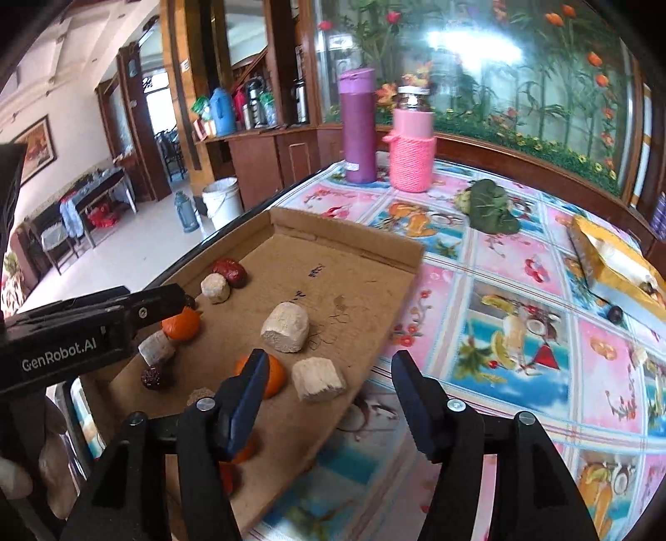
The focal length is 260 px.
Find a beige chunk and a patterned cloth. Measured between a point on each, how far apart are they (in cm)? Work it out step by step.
Beige chunk: pixel (318, 379), depth ≈ 14.9 cm
Patterned cloth: pixel (520, 325), depth ≈ 19.3 cm
Offset in the image plane ≈ 19.0 cm
Depth offset = 19.3 − 14.9 = 4.4 cm
Straight-line distance = √(offset in the image plane² + depth offset²) = √(19.0² + 4.4²) = 19.5 cm
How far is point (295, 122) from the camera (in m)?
1.357
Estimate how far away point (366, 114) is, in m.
0.363
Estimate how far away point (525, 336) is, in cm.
18.3
